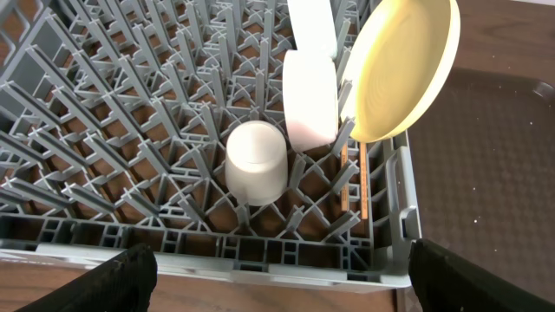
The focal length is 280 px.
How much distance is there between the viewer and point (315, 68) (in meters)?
0.292

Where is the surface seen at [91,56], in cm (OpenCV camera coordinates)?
(-29.3, -15.5, 43.4)

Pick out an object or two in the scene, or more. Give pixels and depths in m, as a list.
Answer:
- cup (256,160): 0.265 m

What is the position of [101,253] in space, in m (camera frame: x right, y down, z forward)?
(-0.148, 0.080, 0.230)

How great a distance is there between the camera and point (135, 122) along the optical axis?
0.364 meters

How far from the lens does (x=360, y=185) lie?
1.175 ft

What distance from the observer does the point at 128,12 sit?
1.559 feet

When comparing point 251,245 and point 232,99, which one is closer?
point 251,245

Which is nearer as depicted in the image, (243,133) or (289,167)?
(243,133)

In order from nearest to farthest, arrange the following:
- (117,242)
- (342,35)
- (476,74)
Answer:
(117,242) < (342,35) < (476,74)

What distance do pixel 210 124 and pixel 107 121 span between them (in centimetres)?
15.8

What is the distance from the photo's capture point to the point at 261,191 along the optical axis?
0.297 meters

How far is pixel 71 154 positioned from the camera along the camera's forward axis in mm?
330

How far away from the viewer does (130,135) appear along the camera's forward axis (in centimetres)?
37.3

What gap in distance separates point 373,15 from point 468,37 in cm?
27.9

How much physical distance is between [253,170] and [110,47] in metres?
0.295

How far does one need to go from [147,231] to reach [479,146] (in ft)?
1.536

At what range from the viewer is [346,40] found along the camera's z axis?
460 millimetres
